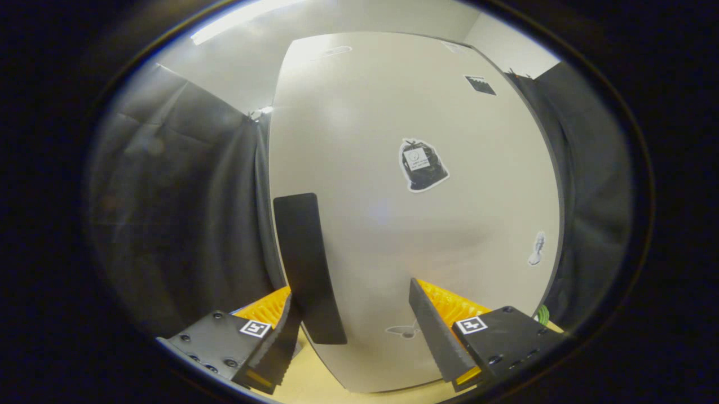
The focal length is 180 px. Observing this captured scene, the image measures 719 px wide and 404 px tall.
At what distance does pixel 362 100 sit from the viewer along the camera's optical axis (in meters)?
0.179

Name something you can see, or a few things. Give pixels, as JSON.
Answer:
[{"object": "long black upright handle", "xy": [308, 263]}, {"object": "black bag sticker", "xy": [422, 165]}]

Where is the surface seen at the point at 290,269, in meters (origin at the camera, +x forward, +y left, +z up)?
(0.119, 0.050, -0.055)

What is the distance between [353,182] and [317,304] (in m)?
0.121

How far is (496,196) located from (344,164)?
0.165 metres

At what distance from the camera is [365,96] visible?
180mm

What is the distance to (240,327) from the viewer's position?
0.059 meters

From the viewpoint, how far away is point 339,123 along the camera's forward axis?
0.174m

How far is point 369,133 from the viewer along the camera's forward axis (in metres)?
0.172

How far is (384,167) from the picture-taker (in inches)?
6.56

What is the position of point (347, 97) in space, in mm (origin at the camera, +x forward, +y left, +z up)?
(180, 15, 137)

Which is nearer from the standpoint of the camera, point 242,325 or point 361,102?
point 242,325

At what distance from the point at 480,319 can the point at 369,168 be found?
0.159 meters

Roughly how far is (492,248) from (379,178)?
0.146 m

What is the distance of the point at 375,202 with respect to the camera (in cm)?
16.2

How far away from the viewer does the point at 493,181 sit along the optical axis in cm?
16.4
